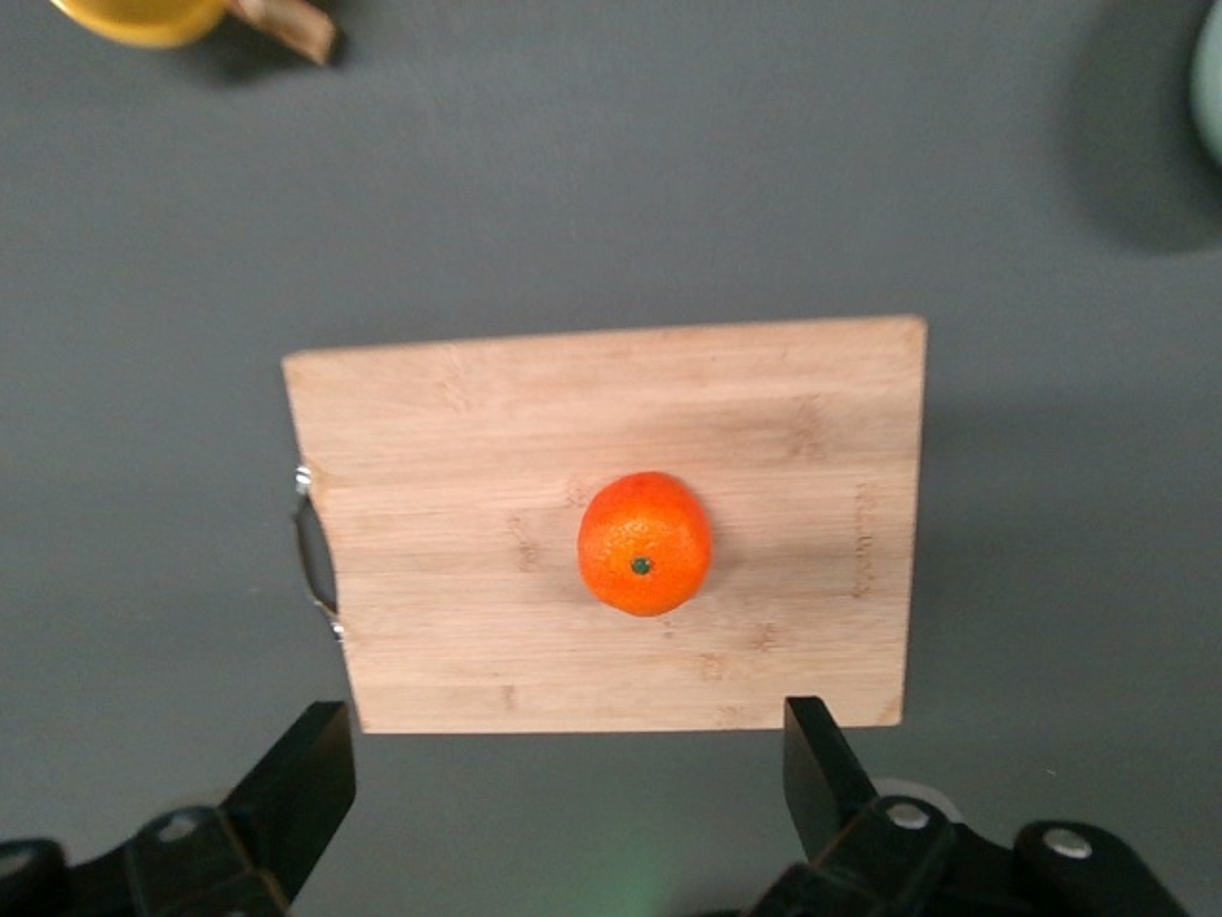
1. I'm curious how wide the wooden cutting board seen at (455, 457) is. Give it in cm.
approx. 32.6 cm
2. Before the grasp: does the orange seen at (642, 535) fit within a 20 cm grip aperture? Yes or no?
yes
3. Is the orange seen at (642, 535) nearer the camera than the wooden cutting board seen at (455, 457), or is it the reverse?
the orange
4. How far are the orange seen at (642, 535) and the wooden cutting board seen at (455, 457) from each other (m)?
approx. 0.120 m
